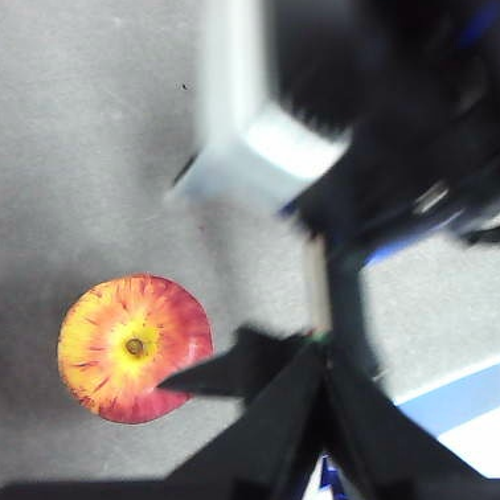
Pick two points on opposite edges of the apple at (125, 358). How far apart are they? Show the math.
Physical size ≈ 6.9 cm
Opposite edges: (97, 413), (166, 279)
Apparent size = √((166 - 97)² + (413 - 279)²) = 151 px
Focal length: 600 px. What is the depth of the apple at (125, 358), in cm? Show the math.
Distance = focal length · physical size / apparent size = 600 · 6.9 / 151 = 27.4 cm
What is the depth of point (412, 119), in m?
0.163
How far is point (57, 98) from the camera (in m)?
0.390
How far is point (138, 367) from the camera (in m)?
0.278
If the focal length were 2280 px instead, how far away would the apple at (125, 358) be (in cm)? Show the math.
Distance = focal length · physical size / apparent size = 2280 · 6.9 / 151 = 104.2 cm
